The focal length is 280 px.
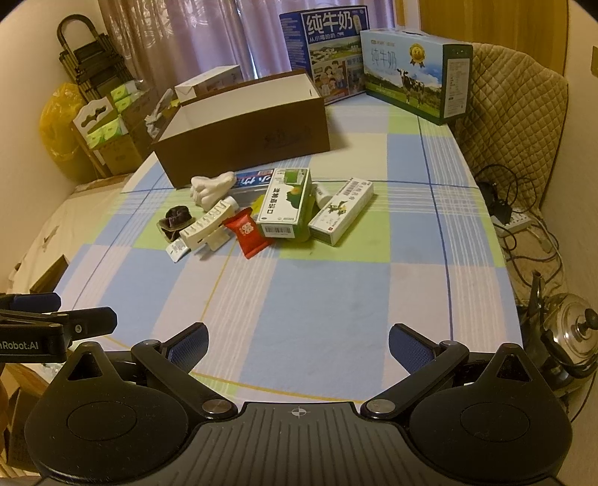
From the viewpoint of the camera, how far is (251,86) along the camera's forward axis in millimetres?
602

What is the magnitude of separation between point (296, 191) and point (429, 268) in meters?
0.206

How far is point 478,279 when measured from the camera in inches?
11.66

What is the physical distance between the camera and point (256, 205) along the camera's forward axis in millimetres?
434

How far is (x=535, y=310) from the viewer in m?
0.438

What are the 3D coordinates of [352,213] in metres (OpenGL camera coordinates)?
(0.076, 0.063, -0.384)

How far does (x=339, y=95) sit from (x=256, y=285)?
1.985 feet

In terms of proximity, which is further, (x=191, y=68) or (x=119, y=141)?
(x=191, y=68)

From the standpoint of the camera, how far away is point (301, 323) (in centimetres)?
30.9

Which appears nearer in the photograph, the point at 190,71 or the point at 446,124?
the point at 446,124

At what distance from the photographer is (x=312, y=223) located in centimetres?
37.0

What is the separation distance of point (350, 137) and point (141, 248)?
18.60 inches

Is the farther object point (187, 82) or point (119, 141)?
point (119, 141)

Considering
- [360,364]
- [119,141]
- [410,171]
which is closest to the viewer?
[360,364]

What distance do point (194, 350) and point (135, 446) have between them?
0.226 ft

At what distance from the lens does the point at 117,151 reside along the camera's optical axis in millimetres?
1165

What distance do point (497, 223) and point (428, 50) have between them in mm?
545

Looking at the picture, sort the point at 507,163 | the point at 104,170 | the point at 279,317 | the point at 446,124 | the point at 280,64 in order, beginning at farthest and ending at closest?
the point at 280,64, the point at 104,170, the point at 507,163, the point at 446,124, the point at 279,317

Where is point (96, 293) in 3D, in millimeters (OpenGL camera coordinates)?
(-356, -61, -395)

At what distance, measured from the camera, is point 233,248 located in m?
0.403

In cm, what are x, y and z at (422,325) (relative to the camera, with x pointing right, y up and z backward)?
(13.5, -7.3, -27.8)

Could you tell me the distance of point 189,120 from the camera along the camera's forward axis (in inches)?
25.50
